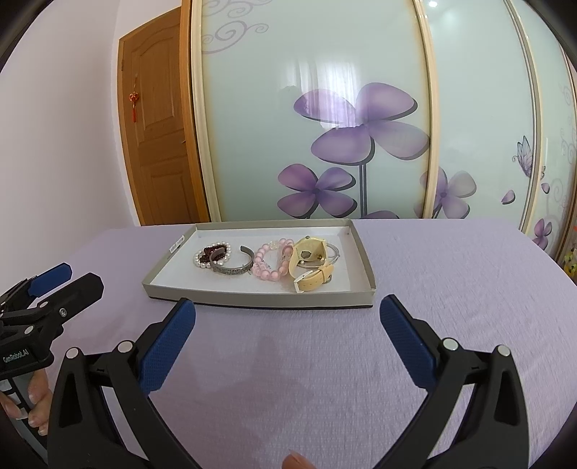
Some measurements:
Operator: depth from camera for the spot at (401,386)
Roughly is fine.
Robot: Around 14 cm
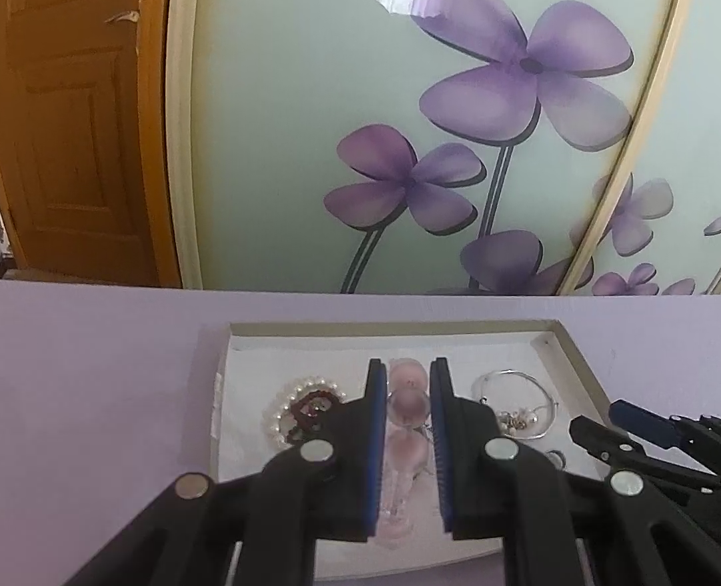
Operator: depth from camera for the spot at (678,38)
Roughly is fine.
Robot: Around 49 cm
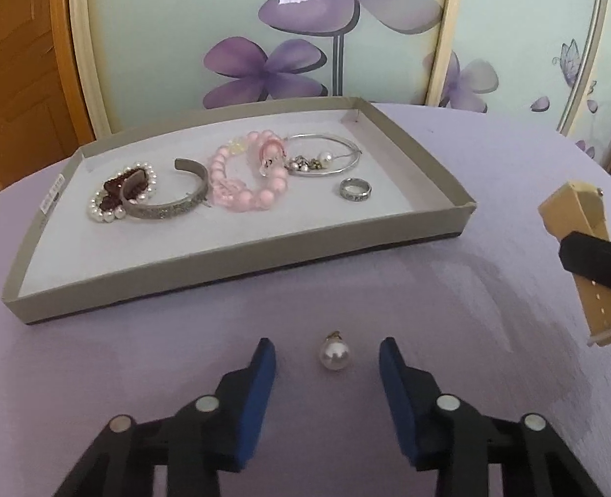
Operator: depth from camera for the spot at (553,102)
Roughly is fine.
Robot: Around 80 cm
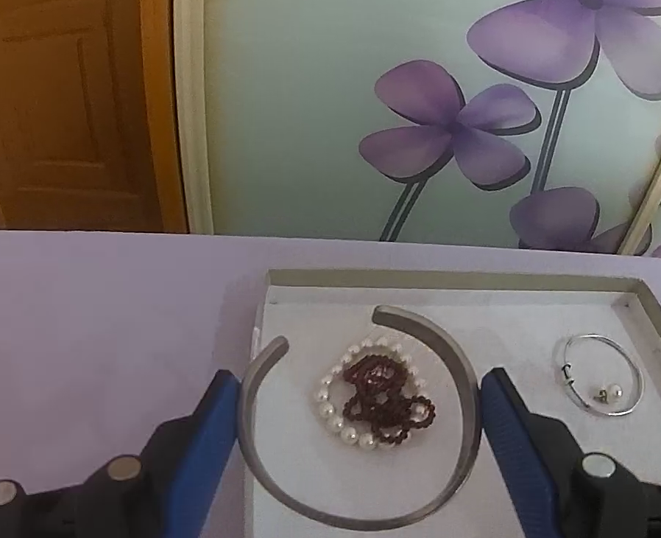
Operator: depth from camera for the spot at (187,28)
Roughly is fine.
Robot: Around 51 cm
